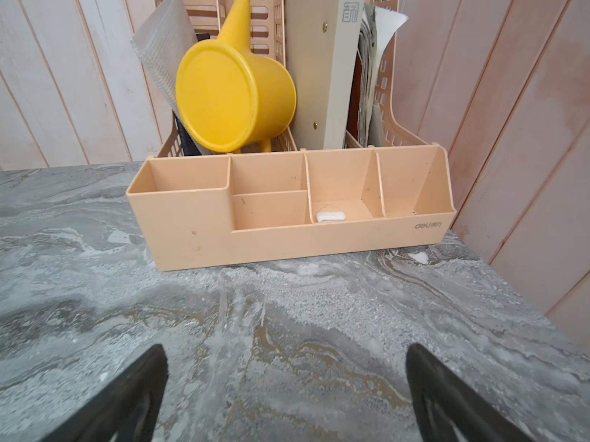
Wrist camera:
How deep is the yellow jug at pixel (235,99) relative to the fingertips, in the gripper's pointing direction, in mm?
204 millimeters more.
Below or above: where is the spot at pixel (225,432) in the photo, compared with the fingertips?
In the photo, the spot at pixel (225,432) is below the fingertips.
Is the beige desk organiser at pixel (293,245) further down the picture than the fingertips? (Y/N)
N.
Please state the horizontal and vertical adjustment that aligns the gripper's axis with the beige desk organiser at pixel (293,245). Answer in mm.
It's 3 millimeters right and 57 millimeters down.
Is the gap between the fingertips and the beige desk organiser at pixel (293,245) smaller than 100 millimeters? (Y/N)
N.
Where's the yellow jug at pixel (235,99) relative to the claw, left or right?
Easy: left.
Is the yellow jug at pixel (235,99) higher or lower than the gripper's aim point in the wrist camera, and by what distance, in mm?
77 millimeters up relative to the gripper axis.
